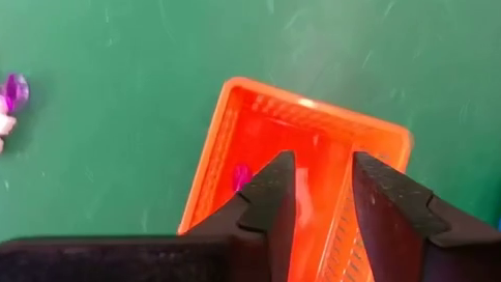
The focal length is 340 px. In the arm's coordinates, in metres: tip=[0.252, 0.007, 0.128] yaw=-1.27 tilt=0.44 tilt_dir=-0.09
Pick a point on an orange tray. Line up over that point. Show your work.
Orange tray: at (267, 120)
Going straight down, the gripper lands at: (278, 144)
Offset right in the picture ~ -0.007 m
Offset up in the picture ~ 0.017 m
Picture right, in the arm's axes = (cos(yaw), sin(yaw)) = (cos(-1.27), sin(-1.27)) = (0.296, -0.955)
Picture up, in the arm's axes = (-sin(yaw), cos(yaw)) = (0.955, 0.296)
Move = offset right * picture right + offset up * picture up = -0.007 * (0.296, -0.955) + 0.017 * (0.955, 0.296) = (0.014, 0.012) m
Target = tip + move = (0.252, 0.007) + (0.014, 0.012) = (0.266, 0.019) m
Distance to move = sqrt(0.014**2 + 0.012**2) = 0.018 m
Lined up before moving (within 0.02 m)? 0.018 < 0.02, so yes
